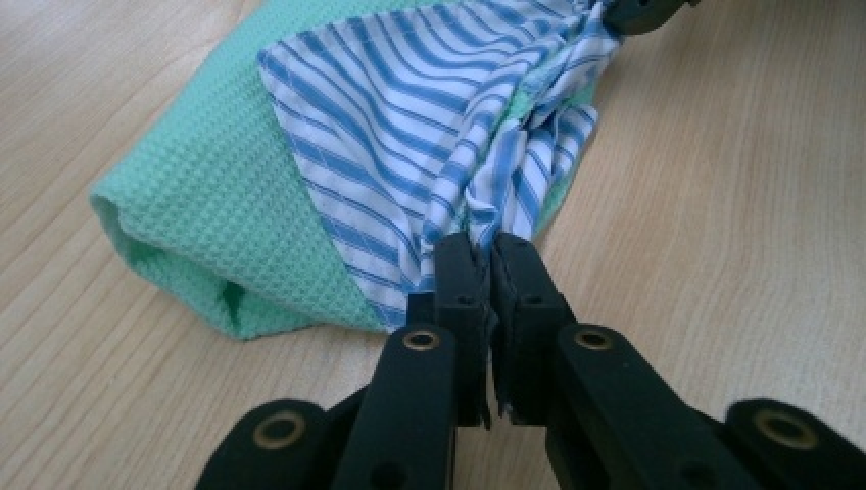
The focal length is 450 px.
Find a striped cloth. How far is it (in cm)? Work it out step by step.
Position in the image: (434, 127)
Endpoints: (310, 196), (599, 72)
Span in pixels = sqrt((599 - 310)**2 + (196 - 72)**2) = 314 px
Real span ~ 9.2 cm
Depth = focal length * real span / span in pixels = 450 * 9.2 / 314 = 13.2 cm
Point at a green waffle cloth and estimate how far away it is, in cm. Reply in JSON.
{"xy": [203, 207], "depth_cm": 10.7}
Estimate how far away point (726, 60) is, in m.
0.160
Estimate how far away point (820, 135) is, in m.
0.144
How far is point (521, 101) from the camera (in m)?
0.122
